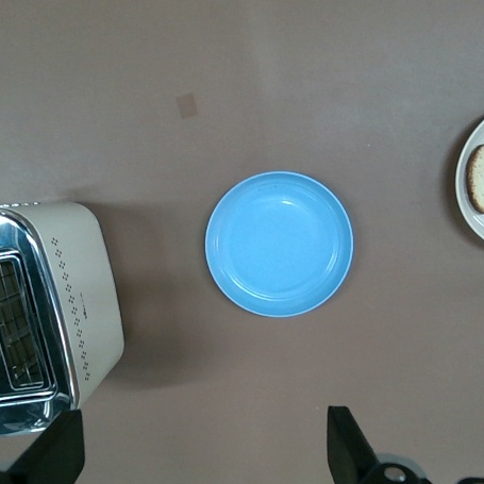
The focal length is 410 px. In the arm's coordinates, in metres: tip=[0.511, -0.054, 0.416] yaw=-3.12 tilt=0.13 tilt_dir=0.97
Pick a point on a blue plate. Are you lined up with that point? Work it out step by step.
Blue plate: pixel (279, 242)
Where the gripper would land: (248, 247)
Error right in the image ≈ 0.042 m
Error up in the image ≈ 0.007 m
Image right, in the arm's axes = (cos(yaw), sin(yaw)) = (cos(-3.12), sin(-3.12)) = (-1.000, -0.022)
Image up, in the arm's axes = (-sin(yaw), cos(yaw)) = (0.022, -1.000)
Move = error right × image right + error up × image up = 0.042 × (-1.000, -0.022) + 0.007 × (0.022, -1.000) = (-0.042, -0.008) m
Goal = tip + move = (0.511, -0.054) + (-0.042, -0.008) = (0.469, -0.062) m
Distance to move = √((-0.042)² + (-0.008)²) = 0.043 m
Lined up (within 0.02 m)? 0.043 ≥ 0.02, so no
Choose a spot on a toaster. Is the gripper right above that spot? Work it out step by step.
Toaster: pixel (33, 261)
Where the gripper would land: (248, 247)
Error right in the image ≈ -0.212 m
Error up in the image ≈ 0.017 m (measured in the arm's xy plane; from this camera angle, the point appears below the landing spot)
Image right, in the arm's axes = (cos(yaw), sin(yaw)) = (cos(-3.12), sin(-3.12)) = (-1.000, -0.022)
Image up, in the arm's axes = (-sin(yaw), cos(yaw)) = (0.022, -1.000)
Move = error right × image right + error up × image up = -0.212 × (-1.000, -0.022) + 0.017 × (0.022, -1.000) = (0.212, -0.012) m
Goal = tip + move = (0.511, -0.054) + (0.212, -0.012) = (0.723, -0.066) m
Distance to move = √(0.212² + (-0.012)²) = 0.212 m
Lined up (within 0.02 m)? 0.212 ≥ 0.02, so no
